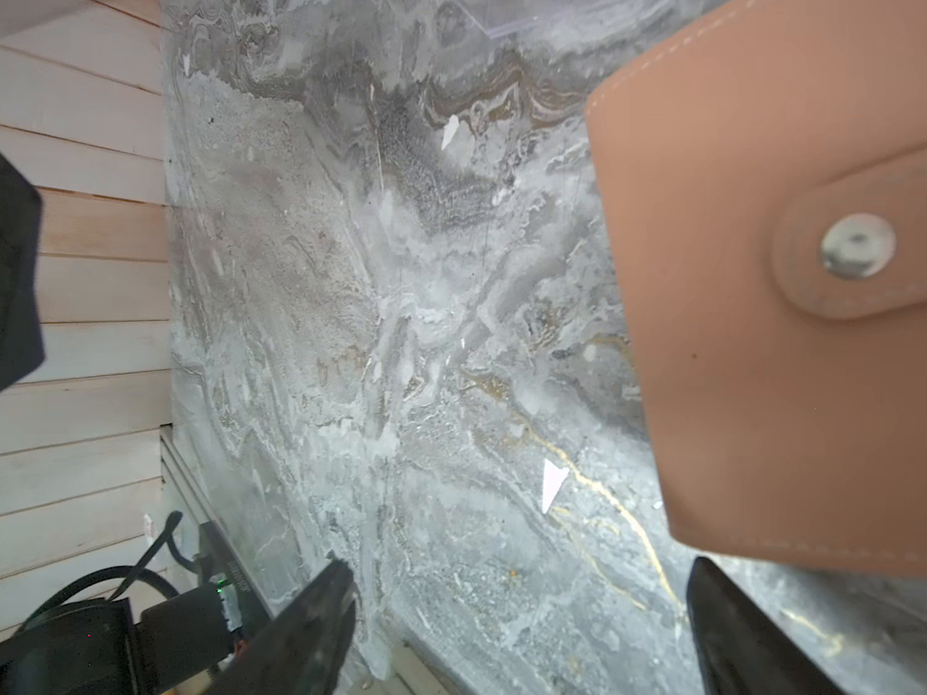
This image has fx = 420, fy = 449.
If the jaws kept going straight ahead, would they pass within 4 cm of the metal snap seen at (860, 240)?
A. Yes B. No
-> B
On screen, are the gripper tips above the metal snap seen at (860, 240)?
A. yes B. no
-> B
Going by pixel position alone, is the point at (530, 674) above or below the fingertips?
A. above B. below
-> B
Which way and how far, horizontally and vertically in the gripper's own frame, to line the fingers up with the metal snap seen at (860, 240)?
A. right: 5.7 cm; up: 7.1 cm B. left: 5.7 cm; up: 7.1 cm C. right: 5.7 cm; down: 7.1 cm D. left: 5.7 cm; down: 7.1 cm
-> A
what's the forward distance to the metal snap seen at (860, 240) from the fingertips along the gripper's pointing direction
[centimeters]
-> 0.9 cm
